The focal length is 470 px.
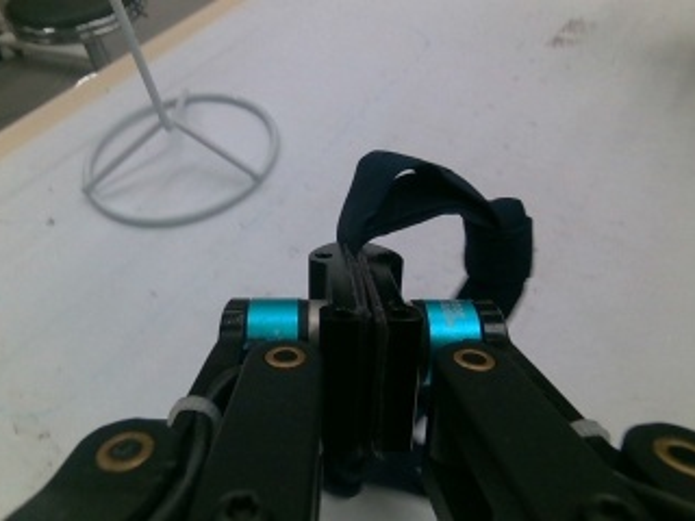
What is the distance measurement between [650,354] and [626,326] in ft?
0.051

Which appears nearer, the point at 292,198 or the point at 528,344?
the point at 528,344

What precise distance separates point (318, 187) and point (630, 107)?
22.5 cm

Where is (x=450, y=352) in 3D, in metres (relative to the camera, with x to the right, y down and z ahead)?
(0.016, 0.015, 0.077)

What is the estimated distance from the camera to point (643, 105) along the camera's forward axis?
34.1 cm

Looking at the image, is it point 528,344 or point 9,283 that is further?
point 9,283

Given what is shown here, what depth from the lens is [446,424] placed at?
72mm

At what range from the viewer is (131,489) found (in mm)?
49

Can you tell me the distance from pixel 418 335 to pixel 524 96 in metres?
0.319

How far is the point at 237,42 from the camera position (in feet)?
1.371

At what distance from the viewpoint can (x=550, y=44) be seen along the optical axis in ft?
1.292

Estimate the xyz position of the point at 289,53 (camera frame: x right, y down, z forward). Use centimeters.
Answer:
(-5.0, -17.9, 40.2)

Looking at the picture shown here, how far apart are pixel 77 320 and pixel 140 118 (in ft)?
0.595

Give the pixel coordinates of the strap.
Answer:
[437,196]

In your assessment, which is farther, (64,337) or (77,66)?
(77,66)

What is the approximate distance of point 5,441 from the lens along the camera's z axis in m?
0.204

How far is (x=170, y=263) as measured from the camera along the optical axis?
0.874ft

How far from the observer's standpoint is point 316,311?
0.300 feet
